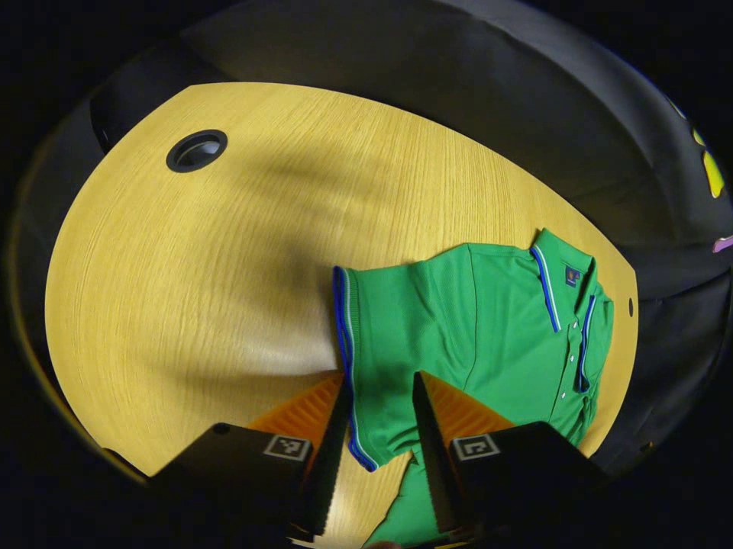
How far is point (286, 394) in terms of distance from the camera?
0.12 meters

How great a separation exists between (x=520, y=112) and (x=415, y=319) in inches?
10.29

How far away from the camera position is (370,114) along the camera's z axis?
19.3 cm

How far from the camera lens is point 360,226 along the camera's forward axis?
0.16 meters

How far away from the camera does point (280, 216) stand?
148mm

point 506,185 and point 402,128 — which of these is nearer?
point 402,128

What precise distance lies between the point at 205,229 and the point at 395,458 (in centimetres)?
22.2

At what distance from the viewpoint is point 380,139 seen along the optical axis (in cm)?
18.7

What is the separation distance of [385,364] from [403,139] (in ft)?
0.70

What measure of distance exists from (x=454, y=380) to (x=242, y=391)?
0.470 feet

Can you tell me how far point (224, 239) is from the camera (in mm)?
135

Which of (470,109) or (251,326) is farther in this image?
(470,109)

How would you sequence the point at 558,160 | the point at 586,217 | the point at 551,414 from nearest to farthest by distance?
the point at 551,414
the point at 558,160
the point at 586,217

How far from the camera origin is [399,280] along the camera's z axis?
15.9 centimetres

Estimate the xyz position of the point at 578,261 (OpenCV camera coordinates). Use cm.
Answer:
(27.7, -2.2, 23.1)

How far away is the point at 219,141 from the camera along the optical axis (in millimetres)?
145

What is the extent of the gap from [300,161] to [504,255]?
0.19 meters

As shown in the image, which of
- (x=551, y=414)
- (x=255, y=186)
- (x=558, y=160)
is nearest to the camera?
(x=255, y=186)

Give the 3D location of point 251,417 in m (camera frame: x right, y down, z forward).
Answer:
(-0.074, 0.099, 0.114)

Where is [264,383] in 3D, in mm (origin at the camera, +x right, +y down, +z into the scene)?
(-62, 72, 123)

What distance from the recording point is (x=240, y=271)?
0.441 ft

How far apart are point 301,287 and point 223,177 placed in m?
0.11

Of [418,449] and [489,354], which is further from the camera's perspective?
[489,354]
